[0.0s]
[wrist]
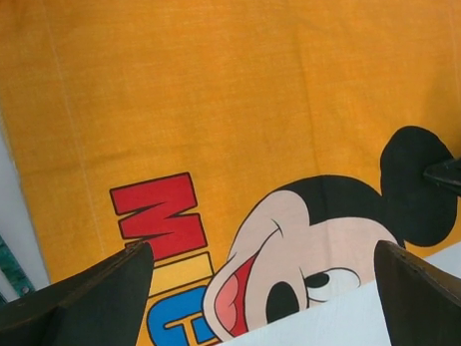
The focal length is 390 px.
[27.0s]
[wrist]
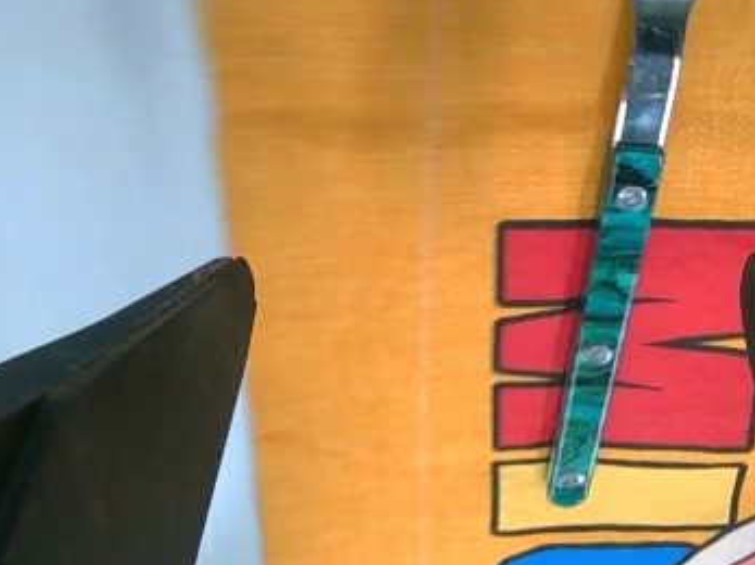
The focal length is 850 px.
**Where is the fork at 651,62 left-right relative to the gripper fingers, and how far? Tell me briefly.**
Looks like 3.4 centimetres right.

